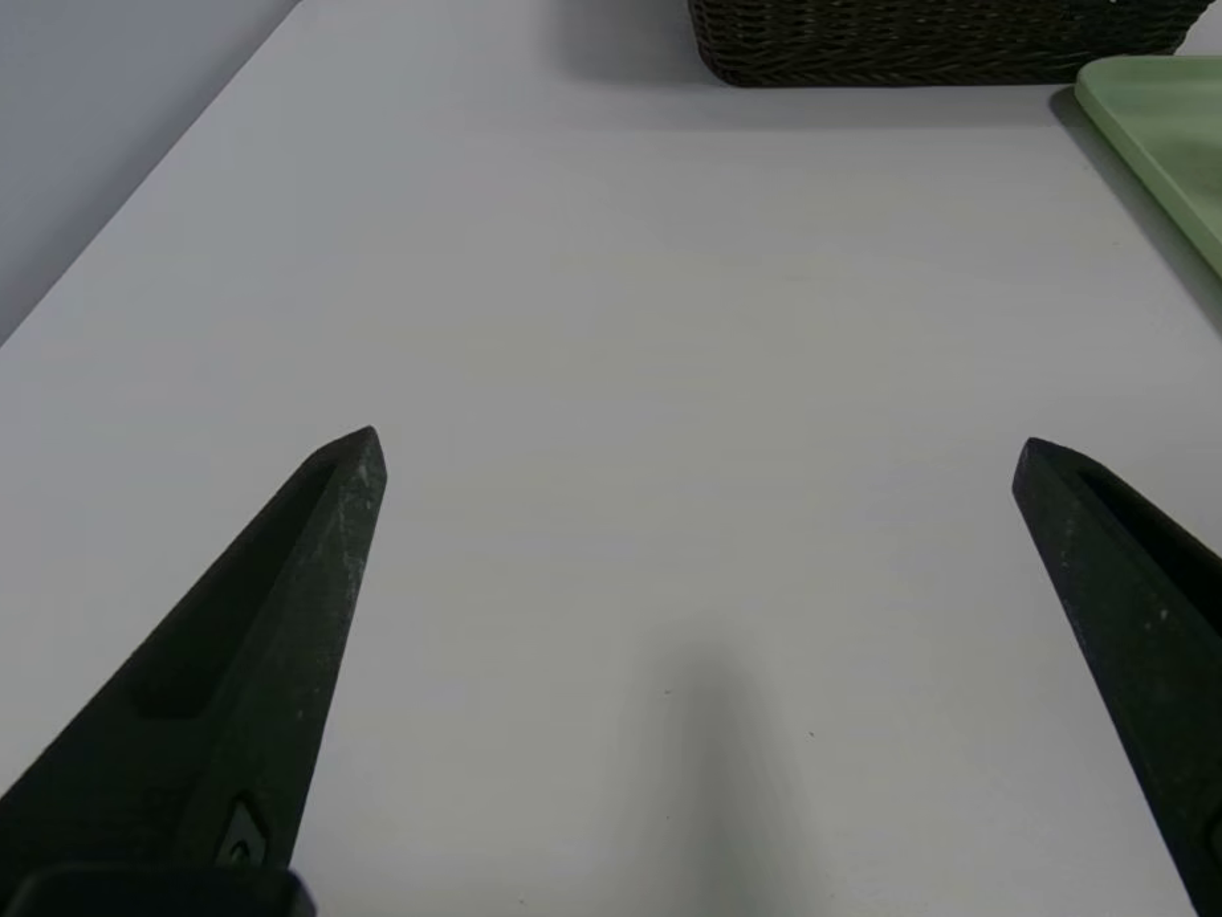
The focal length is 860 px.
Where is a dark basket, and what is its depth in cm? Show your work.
Location: (773, 41)
Endpoints: (697, 43), (1180, 43)
Apparent size = 1180 − 697 = 483 px
Physical size ≈ 23.7 cm
Depth = focal length × physical size ÷ apparent size = 860 × 23.7 ÷ 483 = 42.2 cm
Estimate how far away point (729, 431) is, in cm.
25.6
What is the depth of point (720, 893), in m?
0.17
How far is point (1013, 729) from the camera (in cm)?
18.7
